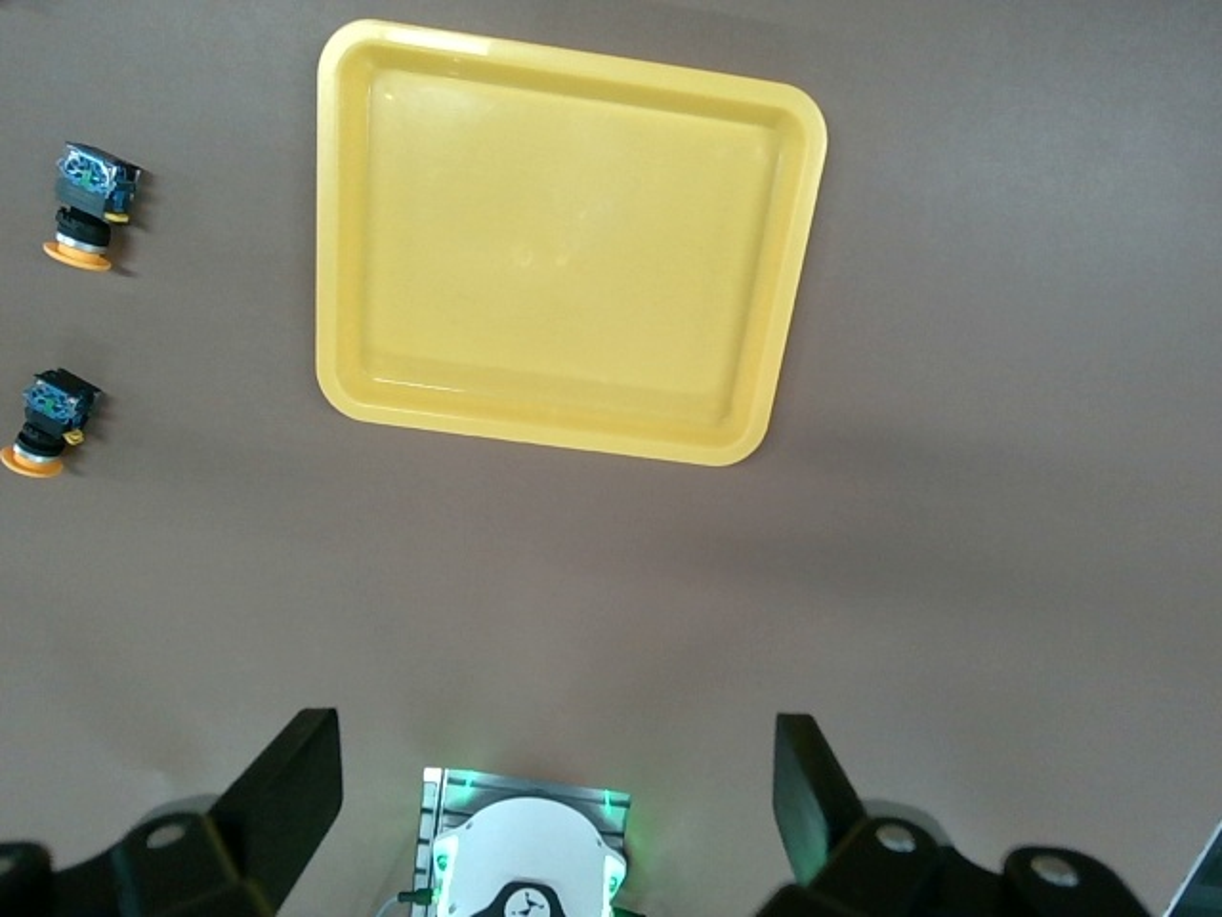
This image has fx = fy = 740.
Q: The yellow tray near (562, 234): how wide, in cm?
A: 33.4 centimeters.
Q: depth of the yellow tray near (562, 234)
Use cm.
A: 52.9 centimeters.
